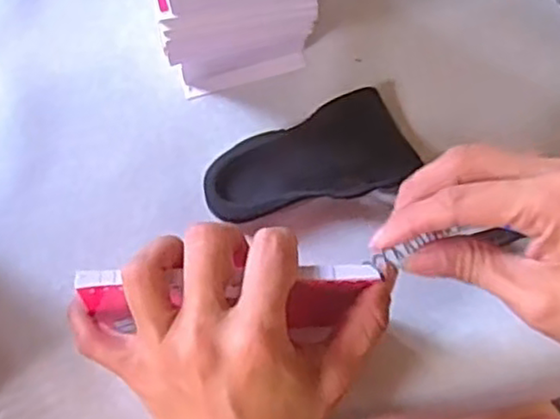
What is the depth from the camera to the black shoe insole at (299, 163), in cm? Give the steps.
Opposite edges: (212, 215), (399, 129)
Actual span parallel to the image plane ~ 11.8 cm
Span in the image = sqrt((399 - 212)**2 + (215 - 129)**2) = 206 px
Focal length ~ 690 px
Depth = focal length * actual span / span in the image = 690 * 11.8 / 206 = 39.5 cm
